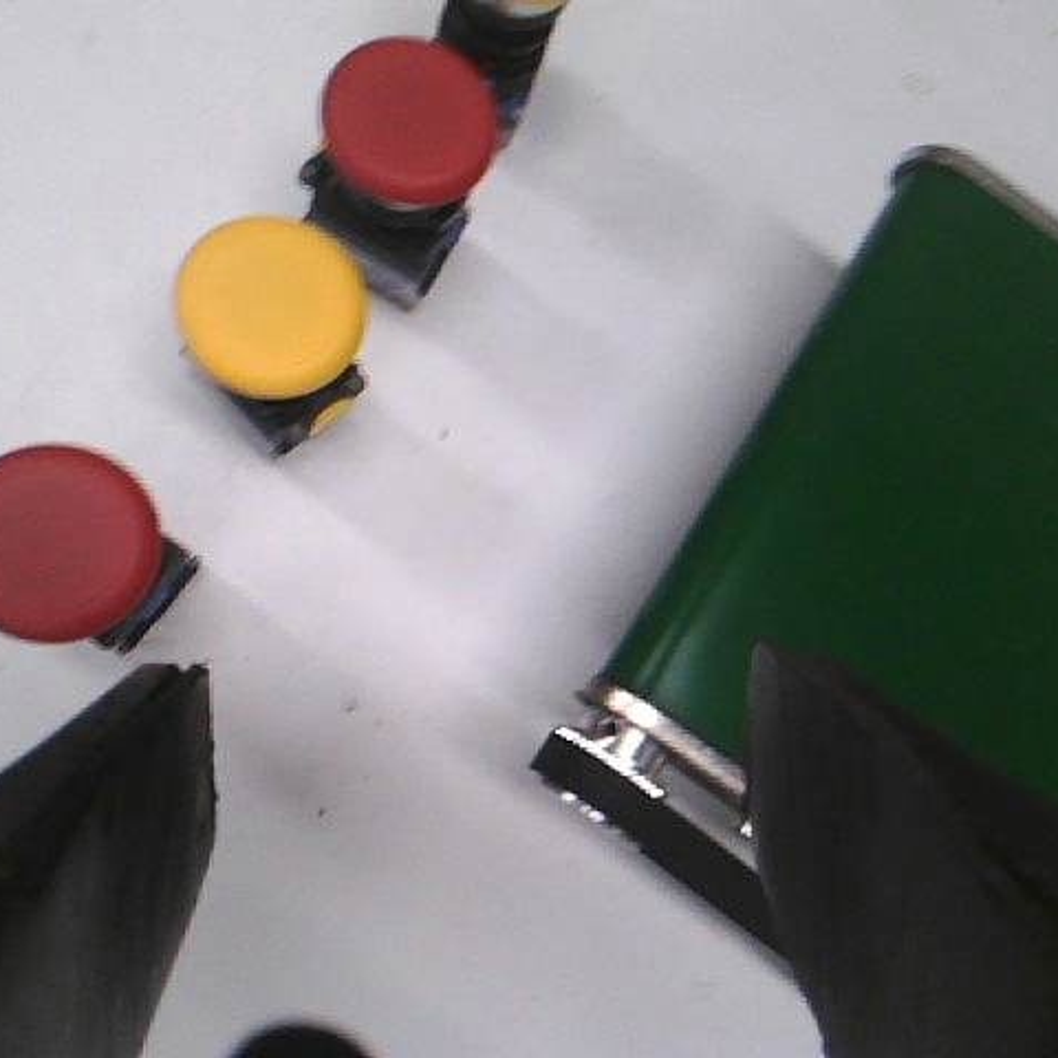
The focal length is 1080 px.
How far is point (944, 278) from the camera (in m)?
0.252
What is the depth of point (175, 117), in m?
0.299
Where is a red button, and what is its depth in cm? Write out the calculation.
Pixel: (54, 541)
Edge pixels: (52, 446), (52, 640)
Apparent span = 640 - 446 = 194 px
Physical span ~ 3.7 cm
Distance = focal length * physical span / apparent span = 1080 * 3.7 / 194 = 20.6 cm
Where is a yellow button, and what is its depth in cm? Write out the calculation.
Pixel: (270, 292)
Edge pixels: (177, 307), (366, 307)
Apparent span = 366 - 177 = 189 px
Physical span ~ 3.7 cm
Distance = focal length * physical span / apparent span = 1080 * 3.7 / 189 = 21.1 cm
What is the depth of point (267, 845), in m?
0.272
